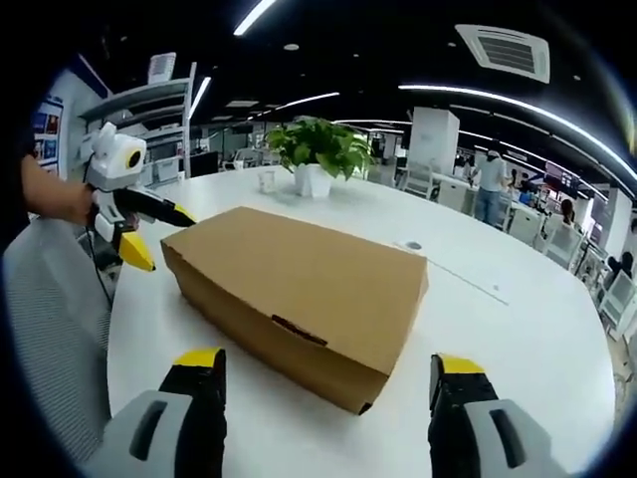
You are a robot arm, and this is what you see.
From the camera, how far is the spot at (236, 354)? 19.1 cm
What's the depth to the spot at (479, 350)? 20.2 cm
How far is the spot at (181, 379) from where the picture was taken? 6.5 cm
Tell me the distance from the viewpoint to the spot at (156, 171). 154.4 cm
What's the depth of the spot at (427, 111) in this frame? 388.4 cm
